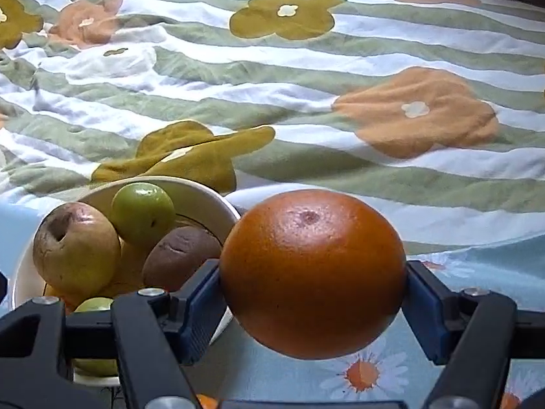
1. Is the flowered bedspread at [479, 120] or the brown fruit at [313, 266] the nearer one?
The brown fruit, I think.
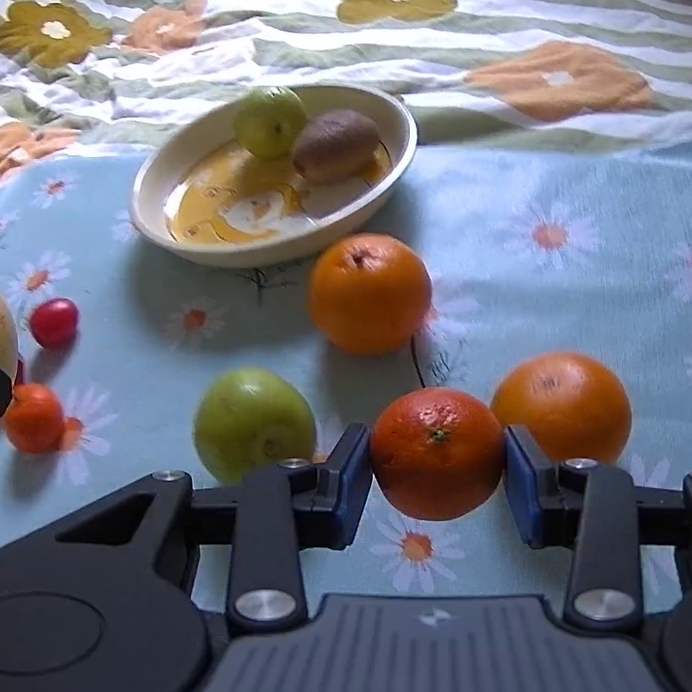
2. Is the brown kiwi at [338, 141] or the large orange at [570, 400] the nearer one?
The large orange, I think.
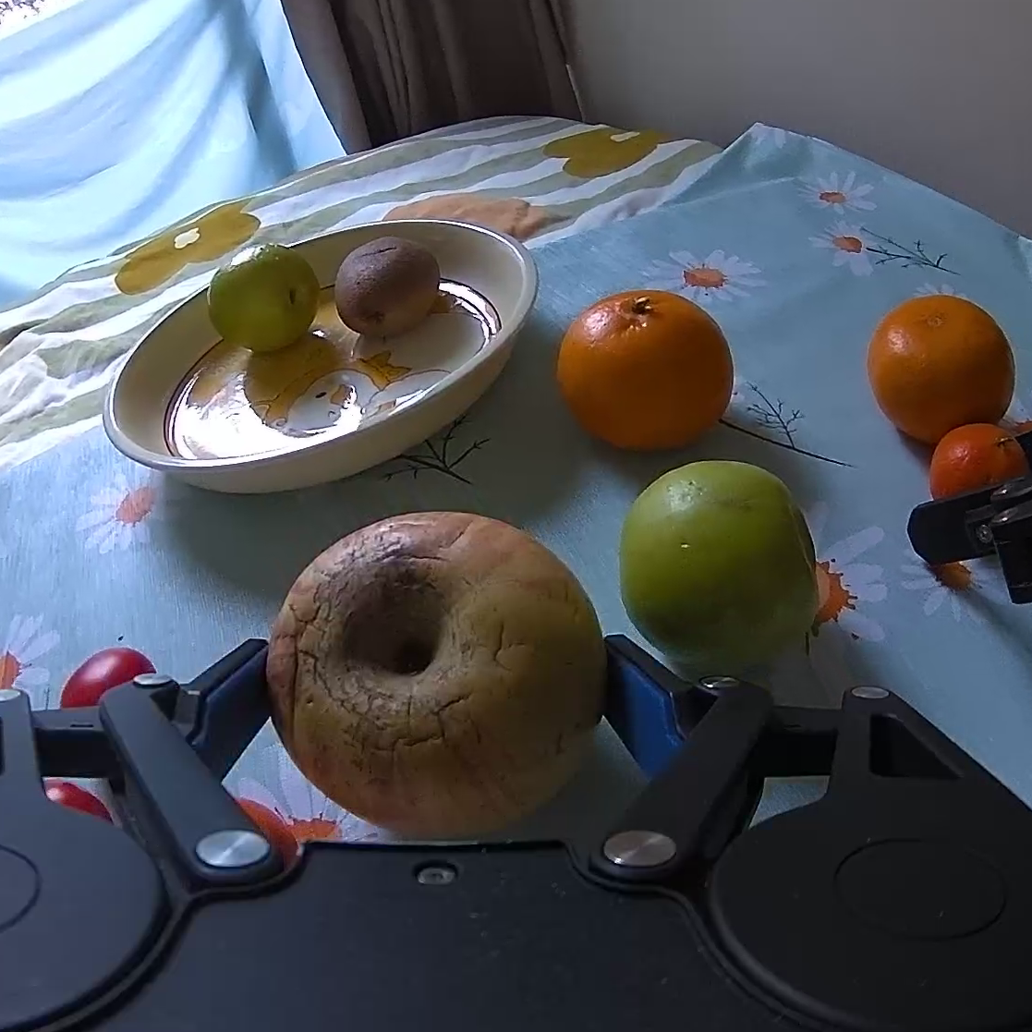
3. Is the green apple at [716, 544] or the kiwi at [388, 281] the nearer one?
The green apple, I think.
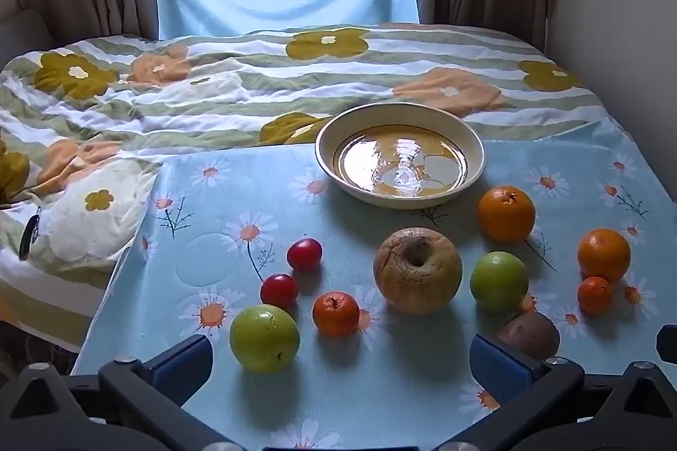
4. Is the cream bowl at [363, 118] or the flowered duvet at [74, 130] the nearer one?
The cream bowl, I think.
